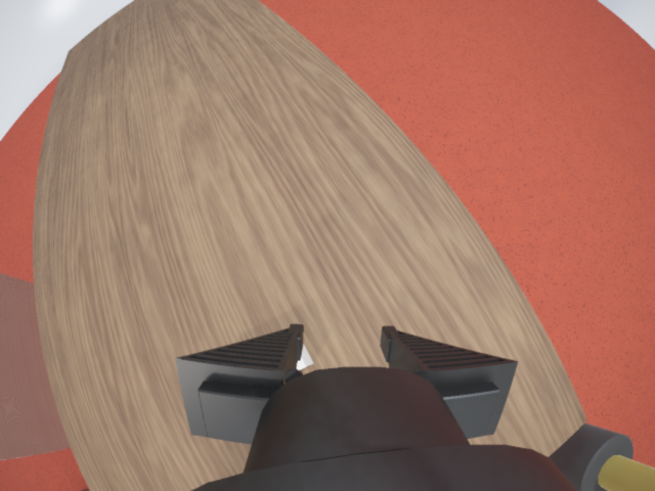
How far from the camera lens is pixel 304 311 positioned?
0.938ft

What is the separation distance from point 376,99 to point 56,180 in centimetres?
137.1

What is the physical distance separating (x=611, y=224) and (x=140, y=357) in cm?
178.7

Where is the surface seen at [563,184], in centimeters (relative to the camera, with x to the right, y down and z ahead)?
(112.7, -29.1, 110.4)

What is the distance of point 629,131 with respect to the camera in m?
1.127

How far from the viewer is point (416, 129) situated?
1285mm

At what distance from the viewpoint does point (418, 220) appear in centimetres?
29.8

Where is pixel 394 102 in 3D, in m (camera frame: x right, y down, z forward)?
(0.332, -0.708, 1.349)

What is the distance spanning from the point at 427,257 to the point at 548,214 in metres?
1.193

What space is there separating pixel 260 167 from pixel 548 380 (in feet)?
1.314

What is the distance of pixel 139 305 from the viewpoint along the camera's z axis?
0.313 m

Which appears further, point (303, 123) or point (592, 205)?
point (592, 205)

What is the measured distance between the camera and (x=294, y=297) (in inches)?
11.48

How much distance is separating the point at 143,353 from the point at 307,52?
1.579 ft

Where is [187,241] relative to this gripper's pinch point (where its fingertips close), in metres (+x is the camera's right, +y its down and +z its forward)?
(-0.172, -0.048, 0.186)

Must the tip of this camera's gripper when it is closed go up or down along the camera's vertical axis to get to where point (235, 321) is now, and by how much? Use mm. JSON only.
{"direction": "down", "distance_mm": 34}

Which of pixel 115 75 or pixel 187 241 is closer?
pixel 187 241

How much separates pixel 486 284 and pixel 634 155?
77.87 inches

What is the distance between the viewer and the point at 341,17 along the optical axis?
165.6 centimetres

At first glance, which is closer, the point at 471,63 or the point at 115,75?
the point at 115,75

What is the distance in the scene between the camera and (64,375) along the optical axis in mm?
297

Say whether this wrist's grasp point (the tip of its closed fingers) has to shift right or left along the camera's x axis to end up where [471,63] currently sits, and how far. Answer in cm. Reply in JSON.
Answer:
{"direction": "right", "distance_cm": 83.1}

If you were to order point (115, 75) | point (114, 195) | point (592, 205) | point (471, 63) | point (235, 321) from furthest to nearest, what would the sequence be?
point (471, 63) > point (592, 205) > point (115, 75) > point (114, 195) > point (235, 321)

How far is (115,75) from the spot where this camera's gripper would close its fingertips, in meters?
0.764

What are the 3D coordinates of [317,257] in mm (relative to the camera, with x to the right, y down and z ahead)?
(-10, 12, 301)

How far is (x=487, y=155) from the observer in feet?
3.930

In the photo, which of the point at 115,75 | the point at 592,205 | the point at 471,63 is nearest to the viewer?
the point at 115,75
